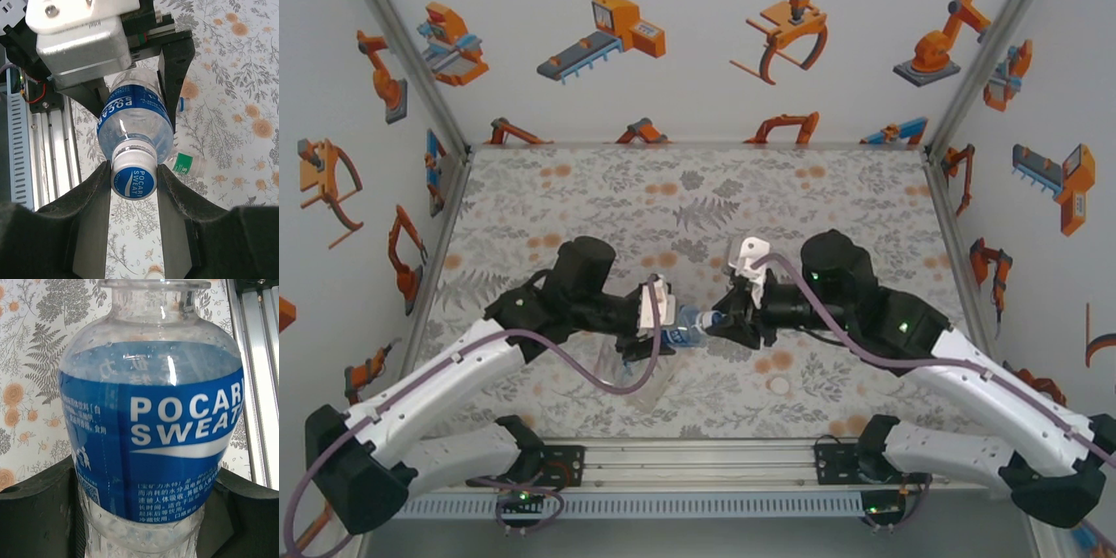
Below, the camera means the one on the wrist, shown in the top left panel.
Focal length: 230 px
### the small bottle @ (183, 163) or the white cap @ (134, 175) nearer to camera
The white cap.

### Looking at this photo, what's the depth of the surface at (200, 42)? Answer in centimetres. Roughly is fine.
54 cm.

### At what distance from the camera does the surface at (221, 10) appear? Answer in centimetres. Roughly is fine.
58 cm.

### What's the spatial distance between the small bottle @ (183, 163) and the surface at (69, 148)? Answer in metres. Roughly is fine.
0.23 m.

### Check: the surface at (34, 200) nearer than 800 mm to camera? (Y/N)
Y.

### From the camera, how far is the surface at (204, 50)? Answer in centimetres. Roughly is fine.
54 cm.

